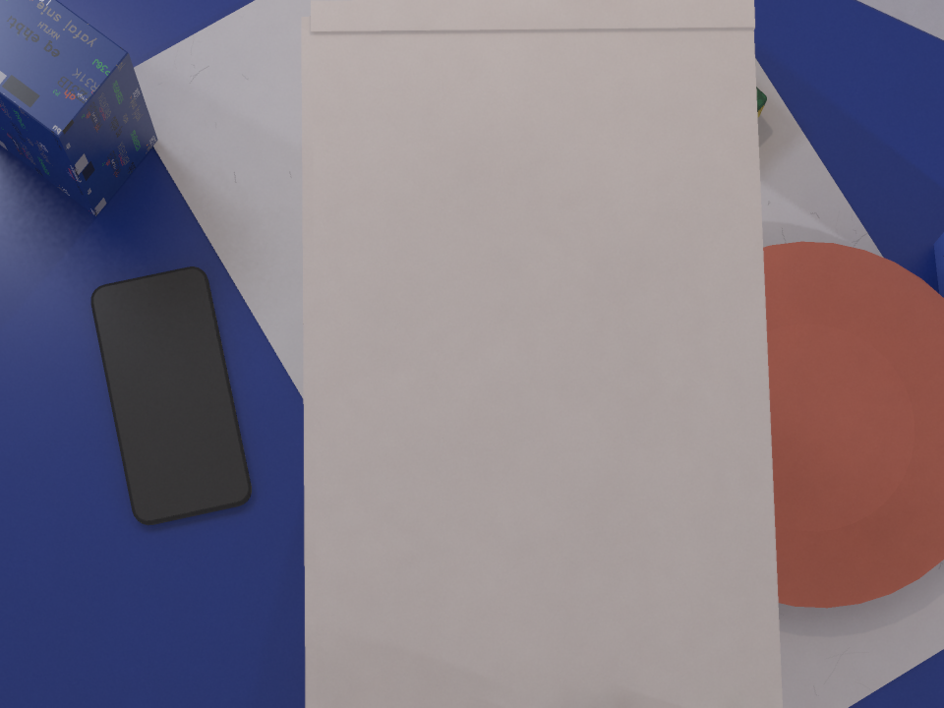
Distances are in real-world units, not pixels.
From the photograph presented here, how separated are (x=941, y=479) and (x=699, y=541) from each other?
62.9 cm

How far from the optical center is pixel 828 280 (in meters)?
1.529

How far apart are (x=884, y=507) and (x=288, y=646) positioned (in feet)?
1.183

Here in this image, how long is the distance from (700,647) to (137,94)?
65.9 centimetres

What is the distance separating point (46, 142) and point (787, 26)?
467 mm

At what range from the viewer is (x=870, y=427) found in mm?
1522

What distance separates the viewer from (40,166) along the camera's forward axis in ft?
4.961

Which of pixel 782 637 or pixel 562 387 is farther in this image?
pixel 782 637

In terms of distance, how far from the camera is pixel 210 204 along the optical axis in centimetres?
154.3

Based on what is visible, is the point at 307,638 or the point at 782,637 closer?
the point at 307,638

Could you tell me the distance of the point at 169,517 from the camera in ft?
4.920

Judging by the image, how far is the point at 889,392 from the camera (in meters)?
1.526

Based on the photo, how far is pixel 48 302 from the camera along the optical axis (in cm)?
153.1

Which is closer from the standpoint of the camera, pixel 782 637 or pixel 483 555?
pixel 483 555

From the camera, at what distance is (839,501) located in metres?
1.513

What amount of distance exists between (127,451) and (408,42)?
0.614 meters

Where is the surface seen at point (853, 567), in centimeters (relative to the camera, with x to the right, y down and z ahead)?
(22.3, 12.5, 149.5)

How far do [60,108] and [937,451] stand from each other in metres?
0.550

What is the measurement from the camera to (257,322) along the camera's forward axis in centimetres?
153.2

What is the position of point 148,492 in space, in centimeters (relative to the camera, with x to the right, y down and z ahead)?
(-19.0, 8.1, 150.2)

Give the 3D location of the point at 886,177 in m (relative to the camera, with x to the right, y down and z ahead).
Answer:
(0.253, -0.108, 1.560)
